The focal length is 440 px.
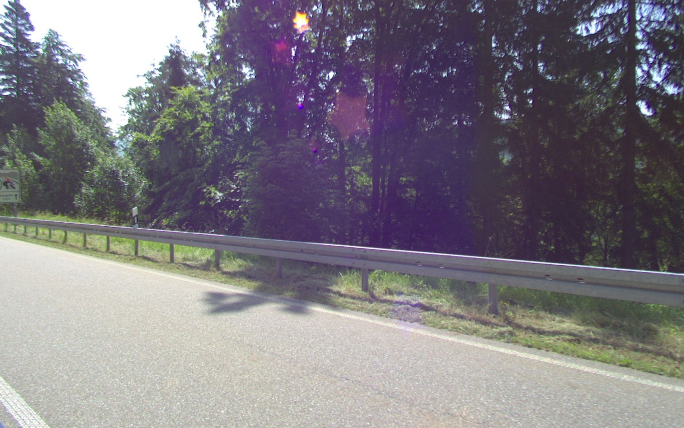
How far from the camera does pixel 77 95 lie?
59.6 metres

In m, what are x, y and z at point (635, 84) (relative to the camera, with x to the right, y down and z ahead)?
(14.55, -6.26, 22.11)

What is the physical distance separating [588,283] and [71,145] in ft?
154

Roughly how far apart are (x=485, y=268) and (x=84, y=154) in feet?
121

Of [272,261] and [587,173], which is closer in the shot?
[272,261]

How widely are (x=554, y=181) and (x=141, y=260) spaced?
771 inches

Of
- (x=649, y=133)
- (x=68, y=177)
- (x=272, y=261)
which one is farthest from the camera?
(x=68, y=177)

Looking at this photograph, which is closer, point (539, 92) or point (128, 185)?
point (539, 92)

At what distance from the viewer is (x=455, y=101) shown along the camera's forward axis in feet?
71.2

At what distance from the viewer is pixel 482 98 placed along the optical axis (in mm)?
18773

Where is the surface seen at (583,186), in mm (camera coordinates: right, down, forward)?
(14359, -1589, 26668)

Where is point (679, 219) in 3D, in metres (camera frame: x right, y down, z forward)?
(17.56, 0.25, 23.62)

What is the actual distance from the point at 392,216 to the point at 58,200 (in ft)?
113

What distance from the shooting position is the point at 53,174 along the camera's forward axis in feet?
141

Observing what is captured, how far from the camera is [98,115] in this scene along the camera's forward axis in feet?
230

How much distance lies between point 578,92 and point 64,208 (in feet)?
138

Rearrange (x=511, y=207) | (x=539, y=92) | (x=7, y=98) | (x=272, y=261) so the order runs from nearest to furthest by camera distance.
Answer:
(x=272, y=261)
(x=539, y=92)
(x=511, y=207)
(x=7, y=98)

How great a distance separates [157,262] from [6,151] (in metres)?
45.9

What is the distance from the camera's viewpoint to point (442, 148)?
19.5 m

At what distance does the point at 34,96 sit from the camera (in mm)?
53739

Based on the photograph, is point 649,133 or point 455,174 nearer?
point 649,133

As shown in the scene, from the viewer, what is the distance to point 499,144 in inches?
861

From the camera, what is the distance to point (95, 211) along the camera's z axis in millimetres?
33610
